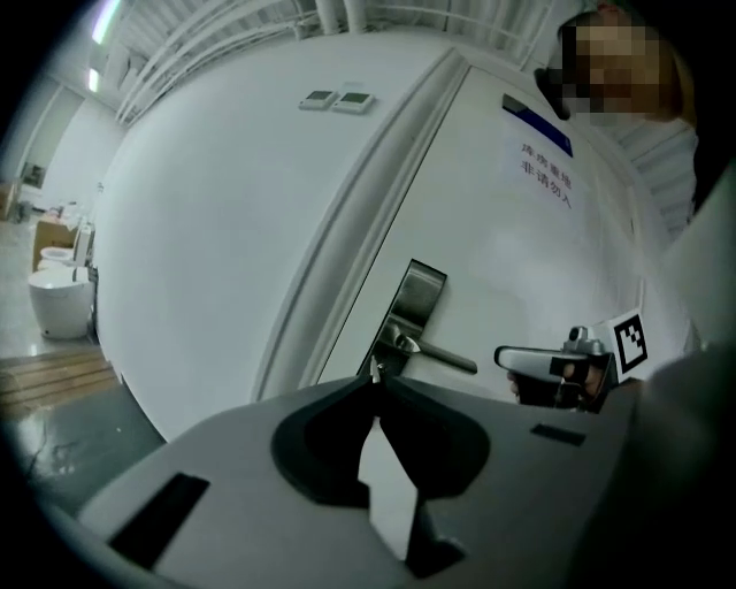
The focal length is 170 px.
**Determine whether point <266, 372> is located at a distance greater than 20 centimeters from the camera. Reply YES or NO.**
YES

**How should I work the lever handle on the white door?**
Grip the free end and turn it gently.

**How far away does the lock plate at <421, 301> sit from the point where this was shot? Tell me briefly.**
Around 28.7 centimeters.

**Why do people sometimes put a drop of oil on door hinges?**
Oil cuts the friction between the metal parts, so the hinges move smoothly and stop squeaking.

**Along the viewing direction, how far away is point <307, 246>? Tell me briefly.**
It's about 27.8 centimeters away.

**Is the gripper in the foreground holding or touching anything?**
It seems to have a small, pale metallic piece, possibly a key, at its closed tips, near the door's lock.

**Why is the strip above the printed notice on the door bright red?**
It's dark blue, not red.

